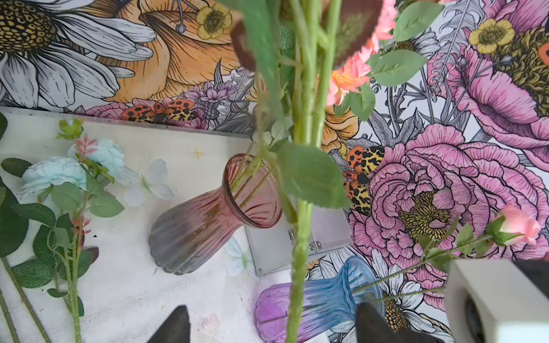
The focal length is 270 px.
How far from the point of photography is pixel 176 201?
52.2 centimetres

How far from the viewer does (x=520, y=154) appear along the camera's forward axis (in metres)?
0.481

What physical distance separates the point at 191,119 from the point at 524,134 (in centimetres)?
65.6

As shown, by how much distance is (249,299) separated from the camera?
540 millimetres

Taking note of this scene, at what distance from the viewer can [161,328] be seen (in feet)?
0.265

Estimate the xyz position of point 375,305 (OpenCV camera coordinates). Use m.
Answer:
(0.159, 0.197, 0.430)

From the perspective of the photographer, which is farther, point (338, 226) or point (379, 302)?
point (338, 226)

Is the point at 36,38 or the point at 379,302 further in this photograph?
the point at 379,302

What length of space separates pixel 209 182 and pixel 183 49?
0.264 meters

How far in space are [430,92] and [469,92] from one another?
68mm

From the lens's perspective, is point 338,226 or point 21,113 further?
point 338,226

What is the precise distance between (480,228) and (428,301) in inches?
7.09

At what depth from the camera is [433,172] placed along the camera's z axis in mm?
566

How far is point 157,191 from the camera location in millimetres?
503

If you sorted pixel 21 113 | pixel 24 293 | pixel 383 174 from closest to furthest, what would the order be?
1. pixel 24 293
2. pixel 21 113
3. pixel 383 174

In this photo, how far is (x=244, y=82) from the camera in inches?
23.17

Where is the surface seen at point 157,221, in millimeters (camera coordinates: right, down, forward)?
(-188, 75, 442)

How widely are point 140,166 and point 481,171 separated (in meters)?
0.641

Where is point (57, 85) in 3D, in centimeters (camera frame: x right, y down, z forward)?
(-32.9, -12.2, 41.3)

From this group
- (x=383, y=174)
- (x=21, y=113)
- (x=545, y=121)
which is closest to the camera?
(x=21, y=113)

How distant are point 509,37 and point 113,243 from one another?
2.451ft

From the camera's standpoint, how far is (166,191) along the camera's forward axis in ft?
1.696

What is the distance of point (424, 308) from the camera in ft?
1.914
